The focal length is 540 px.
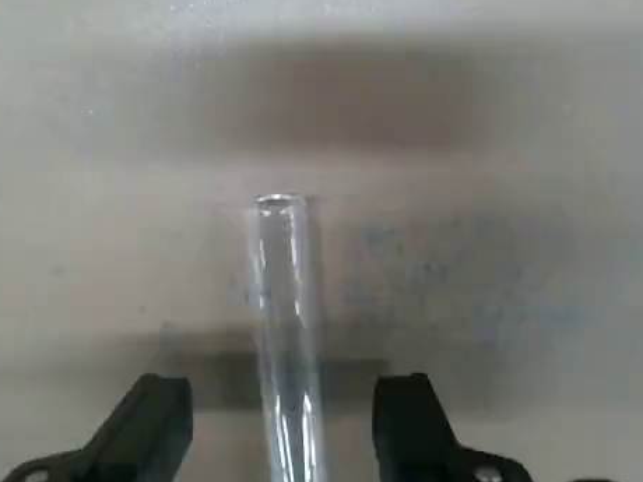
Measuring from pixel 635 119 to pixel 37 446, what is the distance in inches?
8.45

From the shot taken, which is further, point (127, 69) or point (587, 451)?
point (587, 451)

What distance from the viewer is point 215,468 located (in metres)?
0.187

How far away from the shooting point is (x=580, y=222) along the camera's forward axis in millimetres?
154

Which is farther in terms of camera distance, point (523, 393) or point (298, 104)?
point (523, 393)

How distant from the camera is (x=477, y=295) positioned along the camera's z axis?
0.162m

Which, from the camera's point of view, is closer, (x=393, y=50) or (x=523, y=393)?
(x=393, y=50)

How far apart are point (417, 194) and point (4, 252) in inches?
4.96

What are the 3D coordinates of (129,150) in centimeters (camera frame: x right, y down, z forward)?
(-5.5, -2.6, 15.3)

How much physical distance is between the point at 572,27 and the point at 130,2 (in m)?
0.116

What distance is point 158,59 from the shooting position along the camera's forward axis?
0.474 ft

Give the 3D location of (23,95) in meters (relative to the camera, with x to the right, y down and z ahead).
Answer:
(-0.084, -0.041, 0.149)

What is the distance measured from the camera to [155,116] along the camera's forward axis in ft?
0.490

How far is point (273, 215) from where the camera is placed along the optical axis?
0.514 ft

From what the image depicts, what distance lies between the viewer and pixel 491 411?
17.5cm

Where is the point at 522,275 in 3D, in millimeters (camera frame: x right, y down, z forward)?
(59, 10, 160)

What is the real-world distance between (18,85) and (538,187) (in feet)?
0.486

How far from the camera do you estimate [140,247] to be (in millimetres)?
162

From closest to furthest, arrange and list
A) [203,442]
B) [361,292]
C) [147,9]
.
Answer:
[147,9]
[361,292]
[203,442]

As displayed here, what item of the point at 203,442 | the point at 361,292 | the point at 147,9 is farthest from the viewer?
the point at 203,442

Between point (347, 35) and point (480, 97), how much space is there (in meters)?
0.039

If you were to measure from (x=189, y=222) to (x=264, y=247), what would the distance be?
0.023 meters

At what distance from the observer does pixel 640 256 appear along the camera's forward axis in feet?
0.512
